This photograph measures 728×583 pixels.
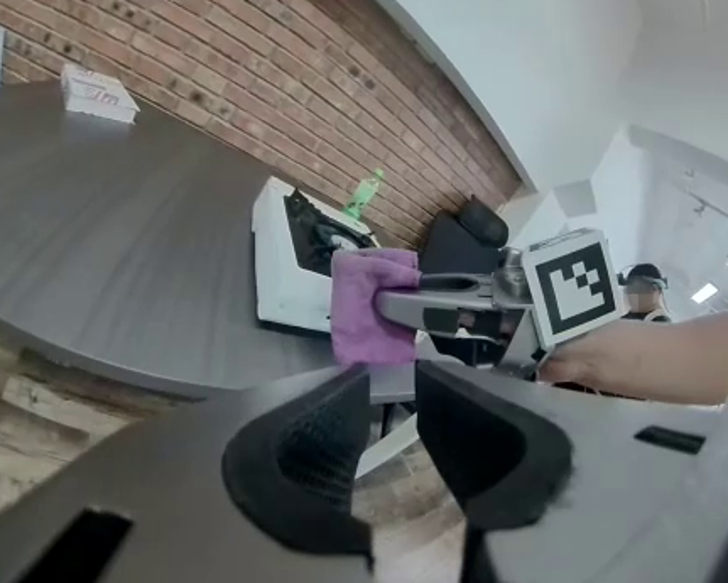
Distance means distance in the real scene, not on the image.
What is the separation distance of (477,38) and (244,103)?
0.842 meters

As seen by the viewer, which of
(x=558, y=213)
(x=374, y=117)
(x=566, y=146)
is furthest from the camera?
(x=558, y=213)

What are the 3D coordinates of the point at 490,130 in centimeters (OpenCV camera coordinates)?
(56.6, -70.5, 90.7)

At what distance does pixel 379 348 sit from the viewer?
23.1 centimetres

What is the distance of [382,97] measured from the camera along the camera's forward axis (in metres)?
0.755

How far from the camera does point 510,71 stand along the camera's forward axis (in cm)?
66.9

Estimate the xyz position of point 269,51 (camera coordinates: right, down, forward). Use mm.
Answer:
(-317, -717, 554)

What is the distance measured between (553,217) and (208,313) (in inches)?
68.19

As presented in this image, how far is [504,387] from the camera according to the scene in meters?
0.080

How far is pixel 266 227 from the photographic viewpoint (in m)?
0.357

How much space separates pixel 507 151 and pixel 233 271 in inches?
49.37

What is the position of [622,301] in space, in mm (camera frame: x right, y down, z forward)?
(176, 16, 128)

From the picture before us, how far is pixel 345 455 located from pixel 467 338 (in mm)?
134

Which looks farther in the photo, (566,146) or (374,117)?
(566,146)

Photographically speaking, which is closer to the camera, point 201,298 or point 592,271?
point 592,271

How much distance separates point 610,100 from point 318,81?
175.1cm

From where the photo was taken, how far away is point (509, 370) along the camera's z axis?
0.174m

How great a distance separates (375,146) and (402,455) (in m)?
1.413

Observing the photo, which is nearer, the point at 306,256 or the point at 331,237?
the point at 306,256

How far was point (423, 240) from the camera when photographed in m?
1.286

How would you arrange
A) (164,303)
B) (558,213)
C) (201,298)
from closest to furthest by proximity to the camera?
1. (164,303)
2. (201,298)
3. (558,213)

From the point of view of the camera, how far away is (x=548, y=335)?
0.491 feet

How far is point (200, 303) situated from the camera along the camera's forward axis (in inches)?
10.22
